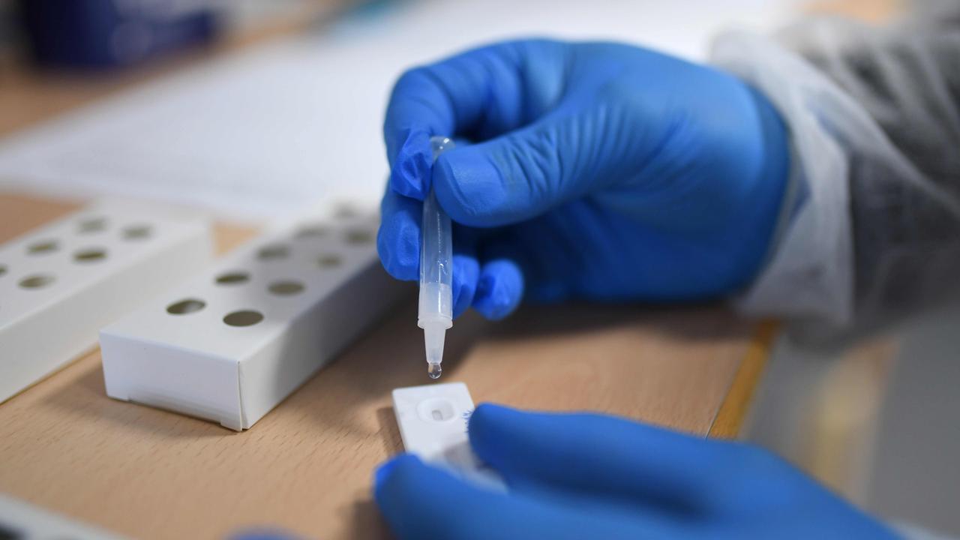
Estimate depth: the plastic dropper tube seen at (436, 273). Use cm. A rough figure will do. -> Approx. 30 cm.
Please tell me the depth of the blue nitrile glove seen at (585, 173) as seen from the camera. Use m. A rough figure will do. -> Approx. 0.33 m.
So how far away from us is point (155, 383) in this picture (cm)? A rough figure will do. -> Approx. 29 cm.
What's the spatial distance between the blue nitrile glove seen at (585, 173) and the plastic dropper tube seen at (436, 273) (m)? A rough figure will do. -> Approx. 0.06 m.
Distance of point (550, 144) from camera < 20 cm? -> Nope.
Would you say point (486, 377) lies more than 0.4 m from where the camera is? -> Nope.
